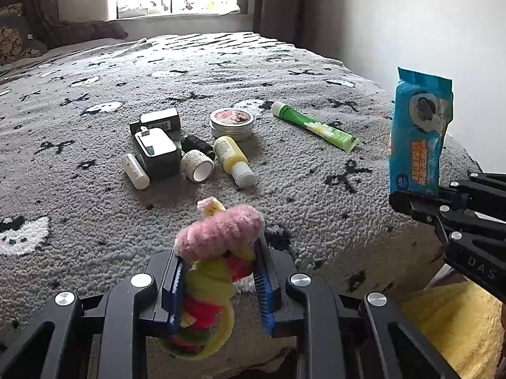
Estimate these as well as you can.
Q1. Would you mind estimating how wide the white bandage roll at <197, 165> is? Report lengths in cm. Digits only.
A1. 4

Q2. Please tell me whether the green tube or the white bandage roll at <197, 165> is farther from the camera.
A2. green tube

